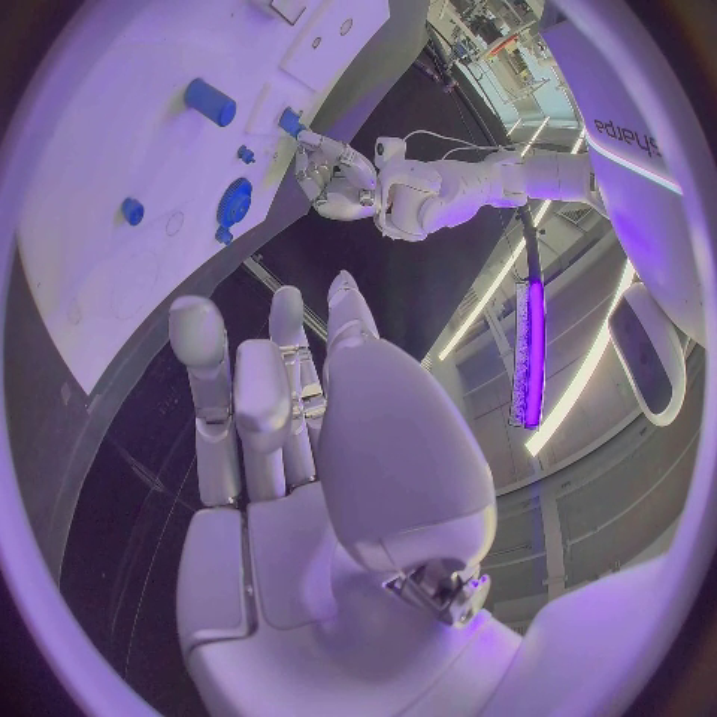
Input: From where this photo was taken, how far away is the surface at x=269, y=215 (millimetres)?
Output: about 420 millimetres
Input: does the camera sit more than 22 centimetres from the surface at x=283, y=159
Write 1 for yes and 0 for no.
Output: 1
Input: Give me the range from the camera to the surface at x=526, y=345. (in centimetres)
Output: about 50.5 centimetres
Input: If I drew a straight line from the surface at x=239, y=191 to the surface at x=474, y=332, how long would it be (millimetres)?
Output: about 3187 millimetres
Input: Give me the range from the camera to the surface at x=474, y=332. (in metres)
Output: about 2.710 metres
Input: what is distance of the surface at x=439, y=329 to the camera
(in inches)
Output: about 56.4 inches
